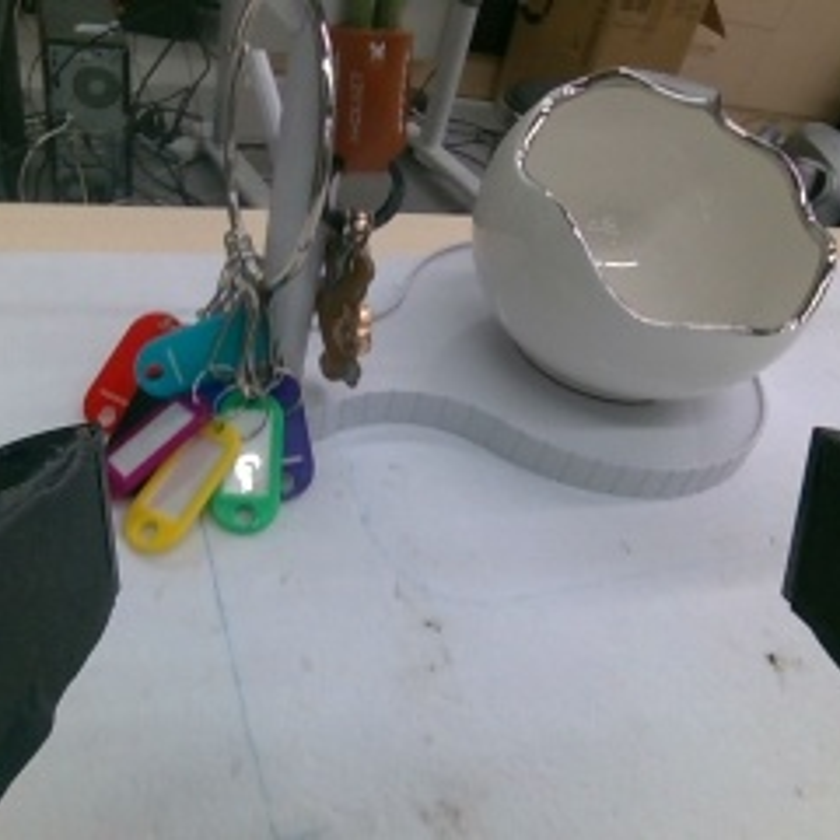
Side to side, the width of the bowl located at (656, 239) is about 12 centimetres.
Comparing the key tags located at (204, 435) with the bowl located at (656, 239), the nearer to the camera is the key tags.
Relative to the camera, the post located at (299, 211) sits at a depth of 23 centimetres.
